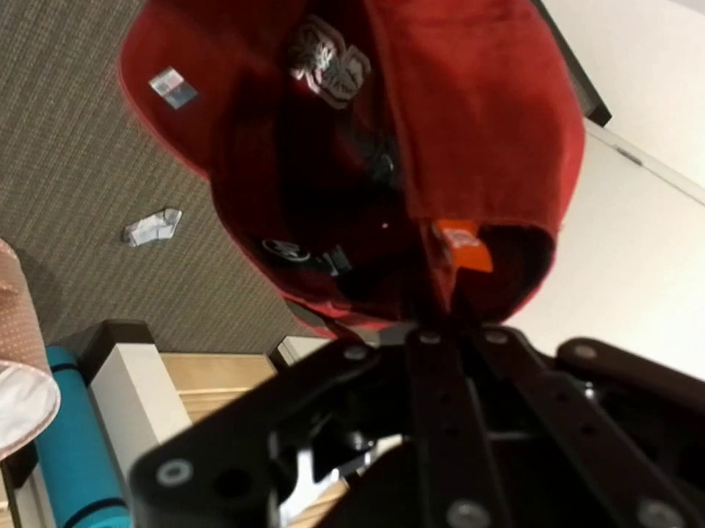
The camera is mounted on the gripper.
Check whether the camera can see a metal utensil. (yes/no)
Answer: no
For this image, determine the depth of the surface at (565,241).
Answer: 8.5 feet
Would the surface at (227,323) be farther from the viewpoint than the surface at (651,326)? (yes/no)
Answer: no
Give the pixel coordinates of a teal roll.
Answer: (82,439)
